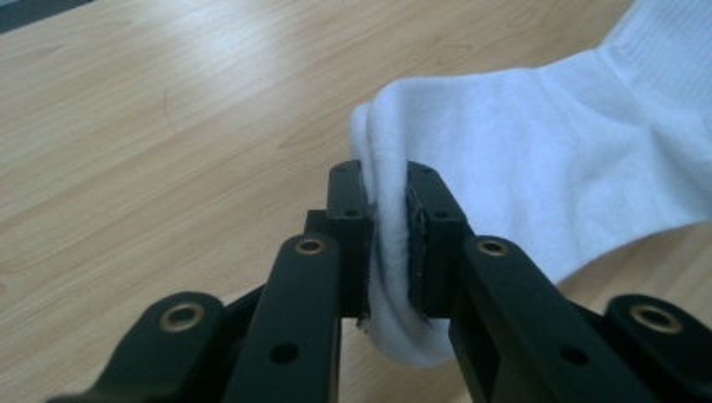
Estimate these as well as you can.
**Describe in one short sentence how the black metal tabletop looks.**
The tabletop isn't black metal; it is light brown with a wood-grain look.

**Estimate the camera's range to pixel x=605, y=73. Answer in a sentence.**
Pixel x=605, y=73 has a depth from the camera of 166 mm.

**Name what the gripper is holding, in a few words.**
A white sock

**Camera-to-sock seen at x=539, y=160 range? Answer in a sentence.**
The sock seen at x=539, y=160 sits 134 mm from the camera.

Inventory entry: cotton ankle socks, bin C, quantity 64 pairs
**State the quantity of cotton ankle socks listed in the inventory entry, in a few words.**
64 pairs

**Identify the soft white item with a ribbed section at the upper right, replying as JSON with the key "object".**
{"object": "sock"}

